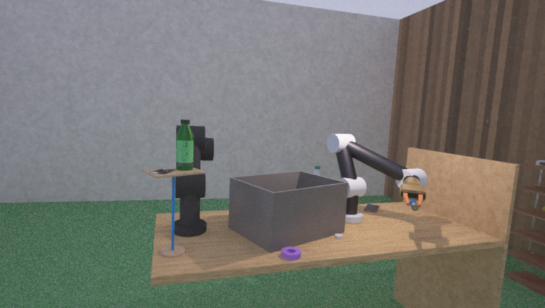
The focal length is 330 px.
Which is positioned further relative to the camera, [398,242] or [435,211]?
[435,211]

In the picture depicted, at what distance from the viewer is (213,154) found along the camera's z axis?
146.1 centimetres

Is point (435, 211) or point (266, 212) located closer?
point (266, 212)

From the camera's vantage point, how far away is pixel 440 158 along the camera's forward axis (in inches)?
67.72

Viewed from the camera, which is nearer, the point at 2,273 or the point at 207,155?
the point at 207,155

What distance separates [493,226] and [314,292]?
1110 millimetres

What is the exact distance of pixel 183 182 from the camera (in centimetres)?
125.8

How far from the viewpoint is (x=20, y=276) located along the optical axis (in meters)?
2.106

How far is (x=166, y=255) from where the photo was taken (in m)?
1.091

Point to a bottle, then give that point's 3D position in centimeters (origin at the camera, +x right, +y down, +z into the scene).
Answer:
[184,147], at (-29.3, -2.3, 109.0)

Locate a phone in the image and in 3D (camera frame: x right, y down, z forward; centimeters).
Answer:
(371,208), at (54.1, 29.6, 177.8)

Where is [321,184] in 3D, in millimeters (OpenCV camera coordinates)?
(225, 140, 1492)

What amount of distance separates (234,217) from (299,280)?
111.0 centimetres

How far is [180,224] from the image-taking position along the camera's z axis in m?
1.304

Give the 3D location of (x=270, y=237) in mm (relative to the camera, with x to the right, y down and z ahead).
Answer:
(-6, 297, 1157)

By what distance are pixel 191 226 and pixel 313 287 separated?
1.194 metres

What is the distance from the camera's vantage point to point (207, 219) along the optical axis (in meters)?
1.495

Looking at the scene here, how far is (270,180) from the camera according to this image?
1498 millimetres

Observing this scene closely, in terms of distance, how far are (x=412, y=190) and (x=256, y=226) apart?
66.6 centimetres
